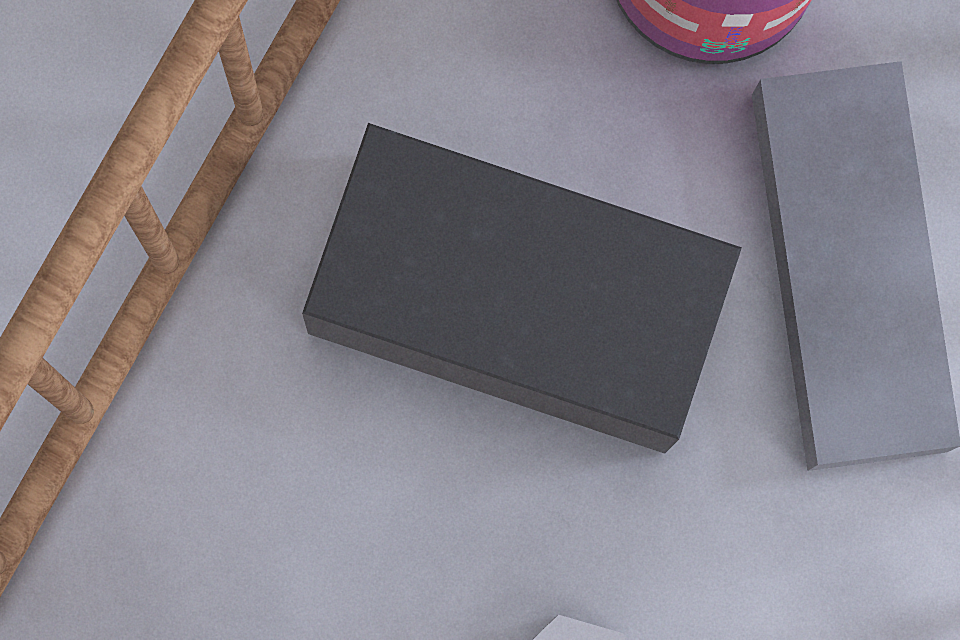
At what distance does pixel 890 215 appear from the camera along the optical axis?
0.812m

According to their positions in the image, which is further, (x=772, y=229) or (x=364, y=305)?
(x=772, y=229)

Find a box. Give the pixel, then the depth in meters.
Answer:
[520, 289], 0.781 meters

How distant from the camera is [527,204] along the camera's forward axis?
784mm

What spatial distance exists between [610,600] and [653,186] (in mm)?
118

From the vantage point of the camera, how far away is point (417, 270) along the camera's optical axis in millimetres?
781

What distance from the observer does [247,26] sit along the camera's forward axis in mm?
836

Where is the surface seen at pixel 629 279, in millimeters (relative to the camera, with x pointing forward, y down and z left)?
(782, -11, -40)

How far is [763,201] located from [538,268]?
0.279 feet

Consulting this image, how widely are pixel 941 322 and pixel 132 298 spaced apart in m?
0.225

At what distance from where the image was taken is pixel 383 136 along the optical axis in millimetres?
786

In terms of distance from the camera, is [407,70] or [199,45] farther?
[407,70]

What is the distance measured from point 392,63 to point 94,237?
7.07 inches

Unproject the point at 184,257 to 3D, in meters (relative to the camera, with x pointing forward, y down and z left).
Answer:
(0.816, -0.017, 0.083)

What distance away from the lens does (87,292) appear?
82.5cm

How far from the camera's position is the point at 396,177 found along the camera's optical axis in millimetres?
784

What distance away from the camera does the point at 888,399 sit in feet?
2.641

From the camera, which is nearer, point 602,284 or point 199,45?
point 199,45
